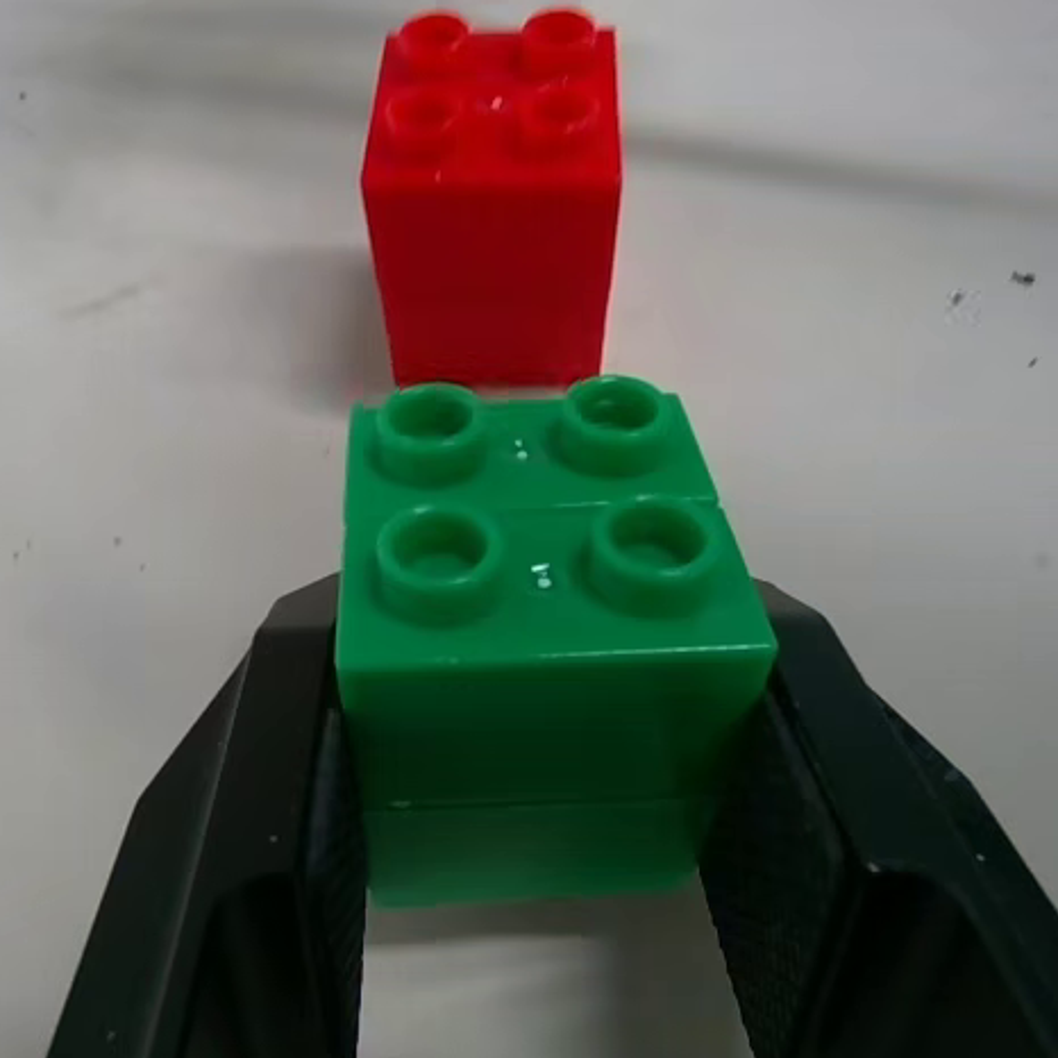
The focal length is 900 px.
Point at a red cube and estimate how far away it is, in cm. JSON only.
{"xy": [493, 148], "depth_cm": 10.0}
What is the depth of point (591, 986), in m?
0.083
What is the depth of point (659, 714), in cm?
7.1
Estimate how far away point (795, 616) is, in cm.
8.1
